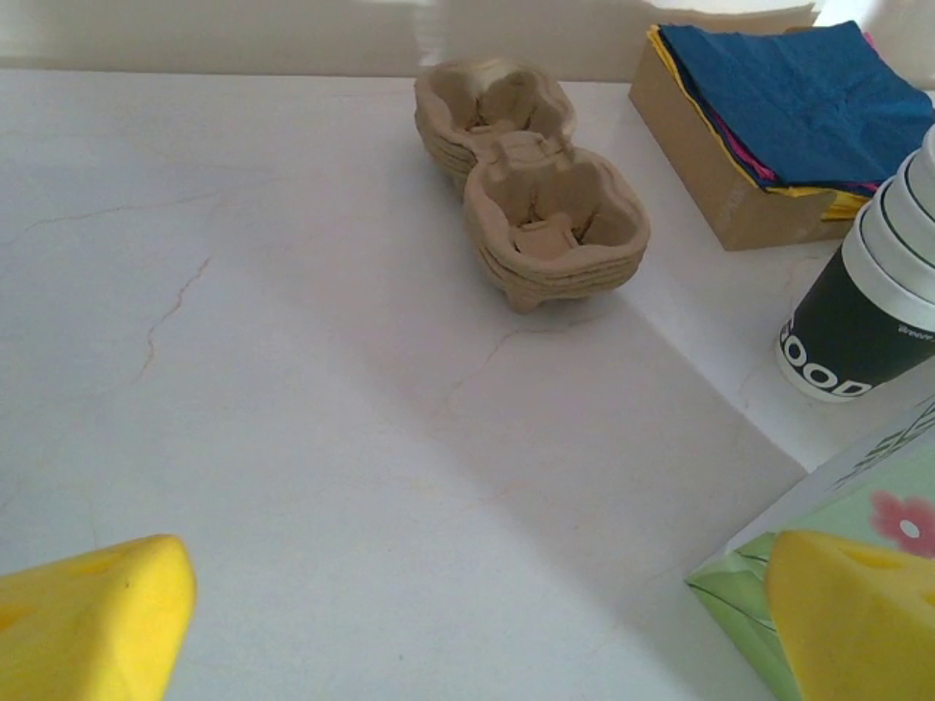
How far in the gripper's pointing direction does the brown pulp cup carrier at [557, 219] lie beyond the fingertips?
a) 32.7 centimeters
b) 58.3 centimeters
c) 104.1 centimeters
a) 32.7 centimeters

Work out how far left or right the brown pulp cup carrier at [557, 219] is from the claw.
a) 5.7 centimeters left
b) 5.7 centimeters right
b) 5.7 centimeters right

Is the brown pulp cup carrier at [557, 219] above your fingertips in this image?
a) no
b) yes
b) yes

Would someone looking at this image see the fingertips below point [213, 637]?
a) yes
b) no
b) no

